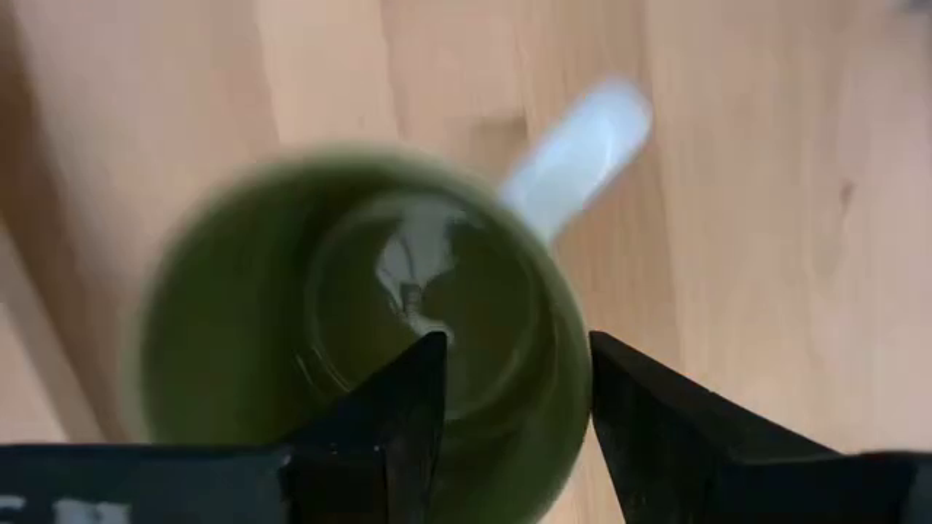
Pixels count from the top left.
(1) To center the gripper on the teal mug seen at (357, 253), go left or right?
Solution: Left
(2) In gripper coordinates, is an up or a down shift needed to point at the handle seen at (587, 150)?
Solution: Up
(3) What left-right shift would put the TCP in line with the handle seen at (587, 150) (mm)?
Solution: Right: 33 mm
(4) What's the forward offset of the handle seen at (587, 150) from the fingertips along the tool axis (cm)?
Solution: Approximately 8.2 cm
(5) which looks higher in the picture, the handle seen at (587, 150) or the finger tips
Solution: The handle seen at (587, 150)
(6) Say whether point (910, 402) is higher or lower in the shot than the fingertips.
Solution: Lower
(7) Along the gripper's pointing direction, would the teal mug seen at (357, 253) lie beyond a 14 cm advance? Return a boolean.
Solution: False
